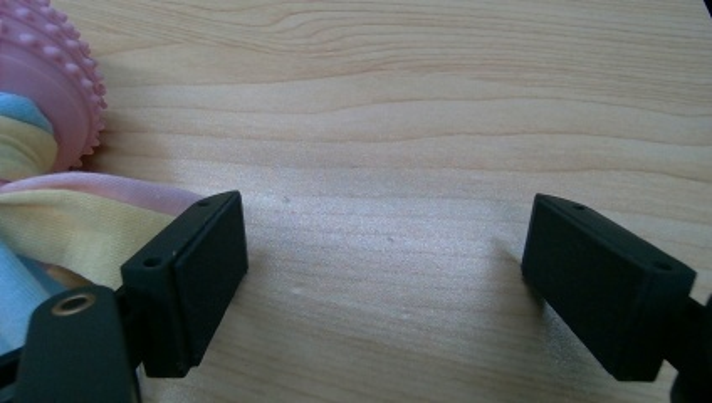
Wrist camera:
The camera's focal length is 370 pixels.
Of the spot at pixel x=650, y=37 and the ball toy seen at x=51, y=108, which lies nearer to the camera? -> the ball toy seen at x=51, y=108
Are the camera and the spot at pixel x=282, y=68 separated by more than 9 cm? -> yep
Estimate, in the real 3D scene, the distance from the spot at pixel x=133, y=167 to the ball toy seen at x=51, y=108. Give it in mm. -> about 30 mm
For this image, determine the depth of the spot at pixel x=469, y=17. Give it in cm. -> about 14.9 cm
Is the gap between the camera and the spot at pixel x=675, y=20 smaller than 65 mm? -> nope
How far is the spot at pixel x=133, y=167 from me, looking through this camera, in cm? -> about 11.4 cm
